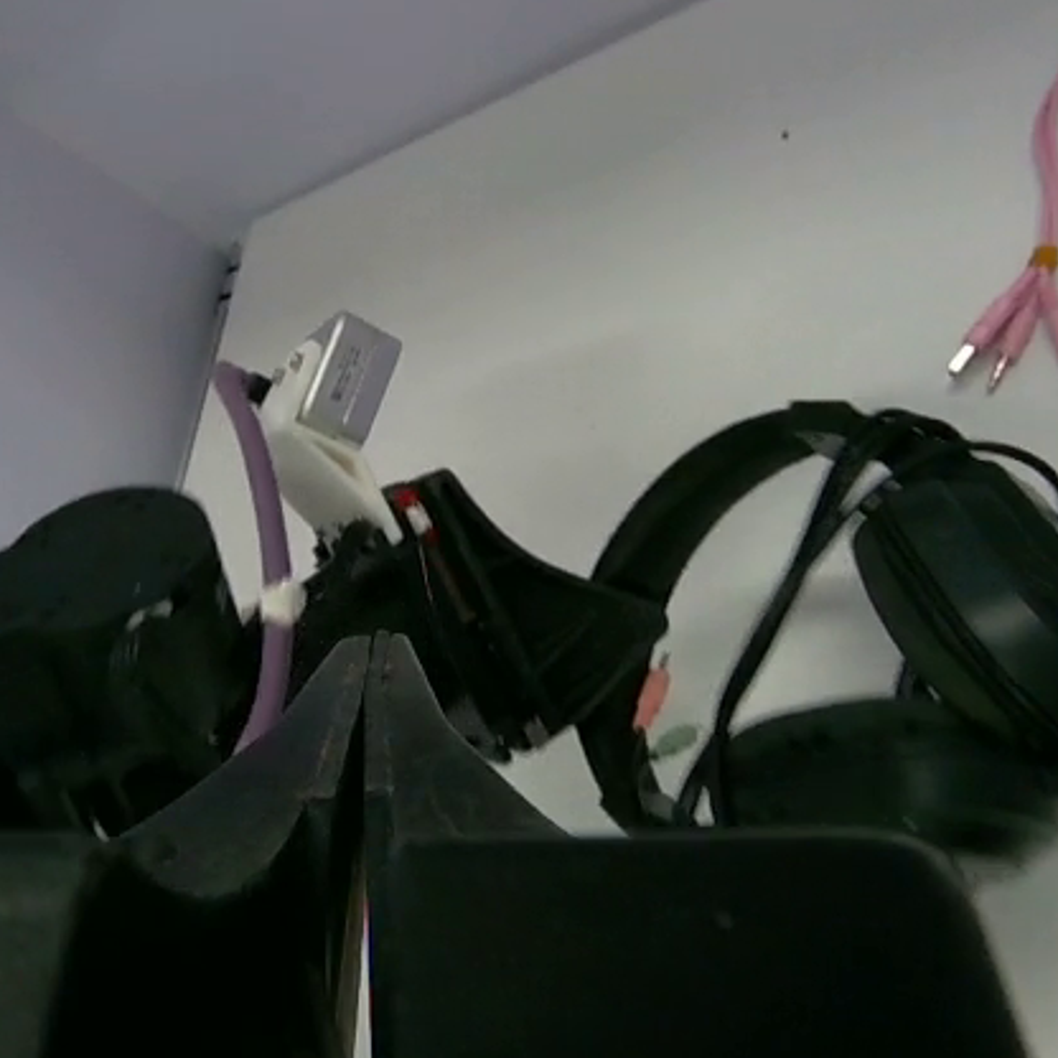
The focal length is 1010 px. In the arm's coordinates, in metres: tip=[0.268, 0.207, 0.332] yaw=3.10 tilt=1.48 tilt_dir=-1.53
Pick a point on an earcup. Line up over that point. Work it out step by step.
Earcup: at (881, 764)
Going straight down, the gripper lands at: (1017, 941)
Error right in the image: about 0.013 m, after correcting for the viewing angle (in raw pixels, the point is left of the landing spot)
Error up in the image: about 0.026 m
Image right, in the arm's axes = (cos(yaw), sin(yaw)) = (cos(3.10), sin(3.10)) = (-0.999, 0.042)
Image up, in the arm's axes = (-sin(yaw), cos(yaw)) = (-0.042, -0.999)
Move = error right * image right + error up * image up = 0.013 * (-0.999, 0.042) + 0.026 * (-0.042, -0.999) = (-0.014, -0.025) m
Goal = tip + move = (0.268, 0.207) + (-0.014, -0.025) = (0.254, 0.182) m
Distance to move = sqrt((-0.014)^2 + (-0.025)^2) = 0.029 m
Lined up before moving (within 0.02 m)? 0.029 >= 0.02, so no
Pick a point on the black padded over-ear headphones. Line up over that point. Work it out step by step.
Black padded over-ear headphones: at (1018, 710)
Going straight down, the gripper lands at: (1017, 941)
Error right in the image: about 0.048 m
Error up in the image: about 0.031 m
Image right, in the arm's axes = (cos(yaw), sin(yaw)) = (cos(3.10), sin(3.10)) = (-0.999, 0.042)
Image up, in the arm's axes = (-sin(yaw), cos(yaw)) = (-0.042, -0.999)
Move = error right * image right + error up * image up = 0.048 * (-0.999, 0.042) + 0.031 * (-0.042, -0.999) = (-0.049, -0.029) m
Goal = tip + move = (0.268, 0.207) + (-0.049, -0.029) = (0.219, 0.178) m
Distance to move = sqrt((-0.049)^2 + (-0.029)^2) = 0.057 m
Lined up before moving (within 0.02 m)? 0.057 >= 0.02, so no
